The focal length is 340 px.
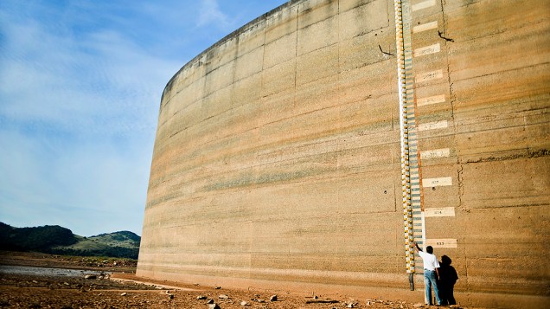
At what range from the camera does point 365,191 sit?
765 centimetres

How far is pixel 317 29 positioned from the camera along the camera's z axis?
386 inches

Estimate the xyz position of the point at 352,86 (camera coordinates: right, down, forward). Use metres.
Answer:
(1.97, -1.72, 8.63)

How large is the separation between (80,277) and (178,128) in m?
6.82

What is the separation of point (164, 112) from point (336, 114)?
414 inches

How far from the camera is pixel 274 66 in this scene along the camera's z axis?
10.6 meters

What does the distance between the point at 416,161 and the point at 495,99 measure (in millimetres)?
1925

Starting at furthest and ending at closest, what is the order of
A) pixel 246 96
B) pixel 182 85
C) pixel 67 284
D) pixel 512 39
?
pixel 182 85 → pixel 246 96 → pixel 67 284 → pixel 512 39

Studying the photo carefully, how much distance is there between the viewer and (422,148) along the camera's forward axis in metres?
7.28

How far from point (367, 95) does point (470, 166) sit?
2.84m

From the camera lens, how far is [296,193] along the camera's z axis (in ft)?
28.9

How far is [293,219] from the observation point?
865 centimetres

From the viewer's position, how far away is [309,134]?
9.07 metres

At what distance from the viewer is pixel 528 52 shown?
6.70m

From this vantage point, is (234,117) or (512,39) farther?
(234,117)

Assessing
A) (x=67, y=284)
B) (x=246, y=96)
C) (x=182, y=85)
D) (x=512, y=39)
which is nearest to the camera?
(x=512, y=39)

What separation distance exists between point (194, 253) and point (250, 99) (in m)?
5.32

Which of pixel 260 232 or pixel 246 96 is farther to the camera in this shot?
pixel 246 96

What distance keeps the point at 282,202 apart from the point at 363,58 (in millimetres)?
4271

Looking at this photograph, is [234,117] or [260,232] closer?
[260,232]

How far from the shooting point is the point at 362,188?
7719mm

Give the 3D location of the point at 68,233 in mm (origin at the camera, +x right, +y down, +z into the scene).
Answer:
(-48005, 18317, 78750)

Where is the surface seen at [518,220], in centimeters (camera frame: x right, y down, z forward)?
(433, 117, 602)
